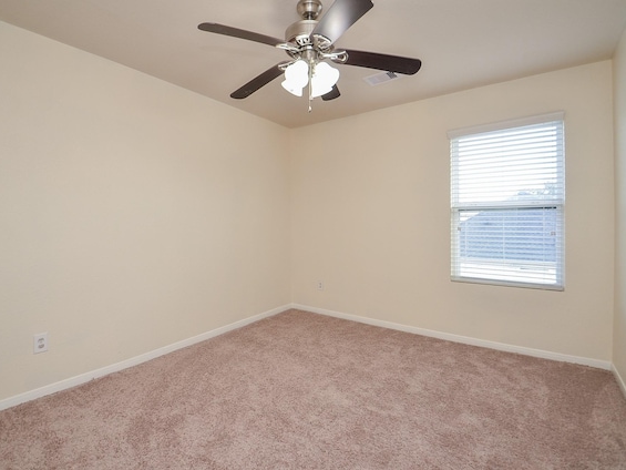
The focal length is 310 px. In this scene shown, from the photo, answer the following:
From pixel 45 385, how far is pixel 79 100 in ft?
6.74

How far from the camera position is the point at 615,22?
1.96m

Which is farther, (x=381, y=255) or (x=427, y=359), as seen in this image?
(x=381, y=255)

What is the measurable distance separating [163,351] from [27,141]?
1943mm

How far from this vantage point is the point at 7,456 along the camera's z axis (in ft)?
5.21

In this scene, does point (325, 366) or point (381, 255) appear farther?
point (381, 255)

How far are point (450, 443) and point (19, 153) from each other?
125 inches

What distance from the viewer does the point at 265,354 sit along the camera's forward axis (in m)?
2.84

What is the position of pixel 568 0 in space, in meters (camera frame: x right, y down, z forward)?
(1.46, -1.33, 1.77)

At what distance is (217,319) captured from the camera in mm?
3360

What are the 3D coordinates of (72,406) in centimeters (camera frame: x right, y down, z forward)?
(-157, 112, 202)

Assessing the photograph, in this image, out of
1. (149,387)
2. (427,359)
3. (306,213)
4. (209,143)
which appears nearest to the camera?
(149,387)

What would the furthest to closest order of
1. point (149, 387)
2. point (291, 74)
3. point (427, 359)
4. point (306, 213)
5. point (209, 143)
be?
1. point (306, 213)
2. point (209, 143)
3. point (427, 359)
4. point (149, 387)
5. point (291, 74)

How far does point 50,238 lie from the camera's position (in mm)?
2180

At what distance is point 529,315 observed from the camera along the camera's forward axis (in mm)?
2756

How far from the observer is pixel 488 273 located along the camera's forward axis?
295 cm

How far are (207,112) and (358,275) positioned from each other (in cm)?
246

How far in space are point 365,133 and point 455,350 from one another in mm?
2487

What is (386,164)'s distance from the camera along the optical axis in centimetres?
350

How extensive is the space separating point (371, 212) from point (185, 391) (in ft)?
8.35

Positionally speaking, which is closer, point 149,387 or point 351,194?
point 149,387

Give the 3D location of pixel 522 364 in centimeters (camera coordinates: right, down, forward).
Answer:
(174, 107, 259)

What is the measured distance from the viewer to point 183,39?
7.11ft
